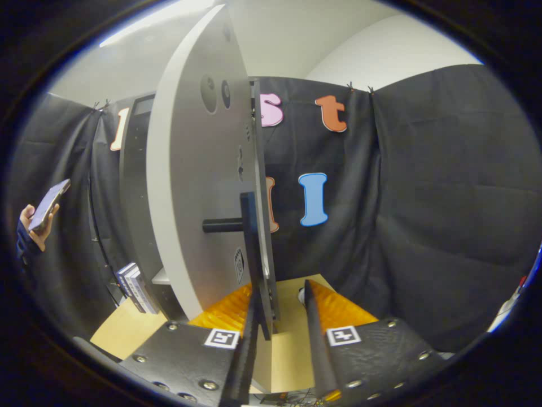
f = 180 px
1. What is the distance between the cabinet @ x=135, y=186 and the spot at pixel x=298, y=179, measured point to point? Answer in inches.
27.4 in
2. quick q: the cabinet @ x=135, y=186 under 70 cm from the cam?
Yes.
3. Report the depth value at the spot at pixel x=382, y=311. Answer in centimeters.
It's 76.9 cm away.
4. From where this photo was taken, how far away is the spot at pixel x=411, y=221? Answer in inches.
That's 27.3 in.
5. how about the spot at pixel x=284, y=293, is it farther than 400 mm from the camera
Yes.
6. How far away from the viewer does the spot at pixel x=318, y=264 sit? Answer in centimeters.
The camera is 92.8 cm from the spot at pixel x=318, y=264.
